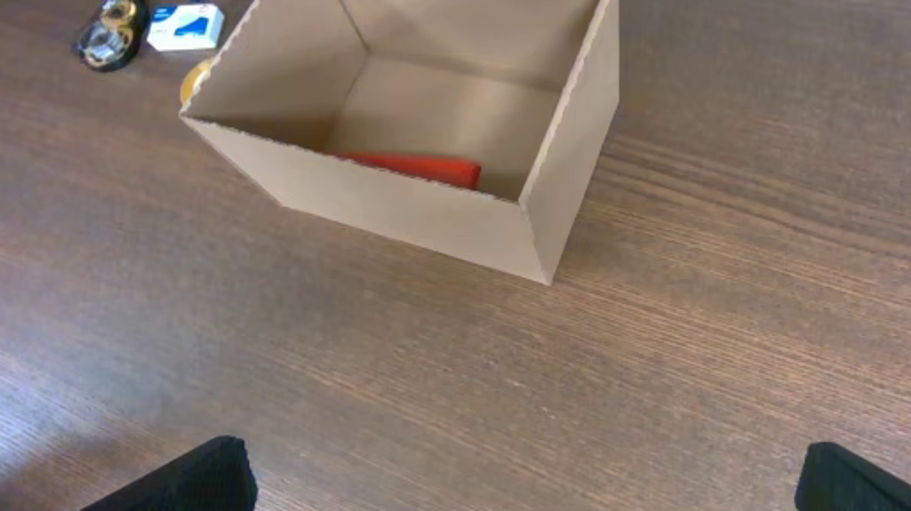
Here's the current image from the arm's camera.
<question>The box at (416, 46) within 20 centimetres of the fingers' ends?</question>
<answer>No</answer>
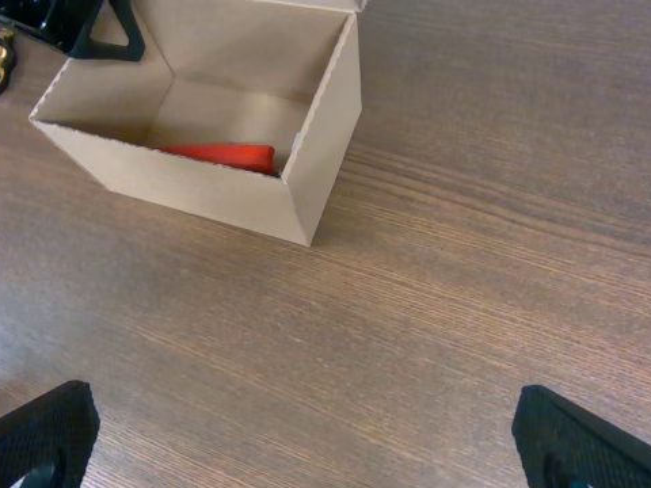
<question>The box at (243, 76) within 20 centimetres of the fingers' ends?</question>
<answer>No</answer>
